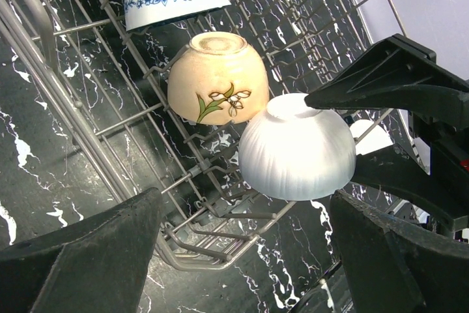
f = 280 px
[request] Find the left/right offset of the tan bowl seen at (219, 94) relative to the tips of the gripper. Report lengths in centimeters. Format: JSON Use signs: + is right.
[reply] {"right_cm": -2.7}
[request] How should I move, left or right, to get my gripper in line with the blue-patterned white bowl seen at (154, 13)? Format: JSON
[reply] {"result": "left"}
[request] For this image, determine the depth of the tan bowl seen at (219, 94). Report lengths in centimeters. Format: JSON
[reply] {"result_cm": 27.2}
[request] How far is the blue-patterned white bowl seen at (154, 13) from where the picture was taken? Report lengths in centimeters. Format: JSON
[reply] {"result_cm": 25.9}
